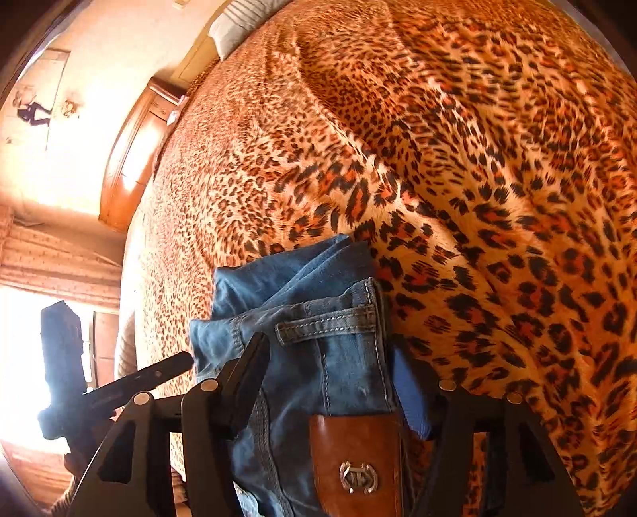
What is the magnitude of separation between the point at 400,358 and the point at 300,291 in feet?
0.253

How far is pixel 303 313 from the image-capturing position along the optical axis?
131 millimetres

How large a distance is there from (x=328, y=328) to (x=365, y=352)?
2.3 cm

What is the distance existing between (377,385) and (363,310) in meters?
0.038

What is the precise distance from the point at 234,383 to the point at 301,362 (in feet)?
0.180

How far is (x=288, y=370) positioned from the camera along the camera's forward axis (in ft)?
0.433

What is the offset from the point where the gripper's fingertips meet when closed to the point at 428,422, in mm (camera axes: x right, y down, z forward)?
(33, 12, -67)

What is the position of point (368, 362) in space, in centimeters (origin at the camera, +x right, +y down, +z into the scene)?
(2.2, 4.3, 11.1)

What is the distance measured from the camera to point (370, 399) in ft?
0.344

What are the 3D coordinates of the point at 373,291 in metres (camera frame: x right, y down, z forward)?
(0.026, 0.010, 0.121)

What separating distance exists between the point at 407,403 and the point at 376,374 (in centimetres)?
2.7

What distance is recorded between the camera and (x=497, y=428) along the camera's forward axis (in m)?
0.054

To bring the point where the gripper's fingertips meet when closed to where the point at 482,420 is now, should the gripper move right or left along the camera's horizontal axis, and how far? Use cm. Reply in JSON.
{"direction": "right", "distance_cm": 5.2}

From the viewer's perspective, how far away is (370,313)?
116mm

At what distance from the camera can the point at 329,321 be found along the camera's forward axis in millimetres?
123

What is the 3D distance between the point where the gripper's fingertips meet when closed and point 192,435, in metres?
0.088

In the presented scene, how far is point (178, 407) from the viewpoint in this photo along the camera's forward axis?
2.54 inches

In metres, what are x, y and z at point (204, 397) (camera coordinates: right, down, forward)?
(-0.039, 0.042, 0.067)

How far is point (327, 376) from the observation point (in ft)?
0.399

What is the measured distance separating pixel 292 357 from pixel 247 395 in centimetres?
4.9

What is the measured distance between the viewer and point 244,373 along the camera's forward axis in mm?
86
